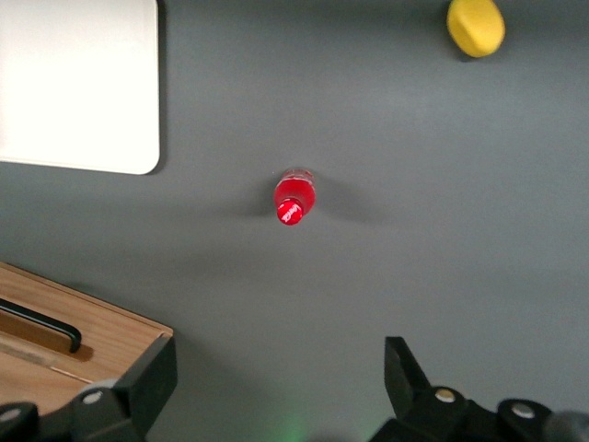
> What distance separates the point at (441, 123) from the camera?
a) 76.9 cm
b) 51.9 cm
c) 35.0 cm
b
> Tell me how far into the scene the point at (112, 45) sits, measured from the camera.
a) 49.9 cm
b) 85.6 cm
a
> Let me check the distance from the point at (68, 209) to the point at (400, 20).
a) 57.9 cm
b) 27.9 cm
a
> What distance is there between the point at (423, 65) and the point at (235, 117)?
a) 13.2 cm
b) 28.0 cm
b
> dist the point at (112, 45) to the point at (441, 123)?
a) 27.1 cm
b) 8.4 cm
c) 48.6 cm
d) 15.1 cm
c
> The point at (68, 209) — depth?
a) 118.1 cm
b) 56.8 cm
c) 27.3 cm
b
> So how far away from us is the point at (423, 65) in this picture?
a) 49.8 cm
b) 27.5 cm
a
